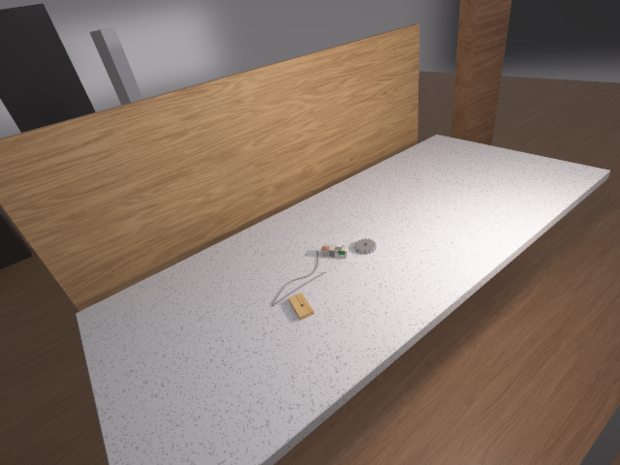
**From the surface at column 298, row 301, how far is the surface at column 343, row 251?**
Approx. 18.6 cm

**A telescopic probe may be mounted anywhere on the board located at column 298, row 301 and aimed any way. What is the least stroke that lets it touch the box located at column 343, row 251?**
Approx. 14.7 cm

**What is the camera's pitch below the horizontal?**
Approx. 34 degrees

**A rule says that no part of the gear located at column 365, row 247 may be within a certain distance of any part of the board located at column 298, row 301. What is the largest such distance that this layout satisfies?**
Approx. 19.7 cm

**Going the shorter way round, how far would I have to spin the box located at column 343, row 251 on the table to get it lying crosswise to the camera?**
Approx. 20 degrees

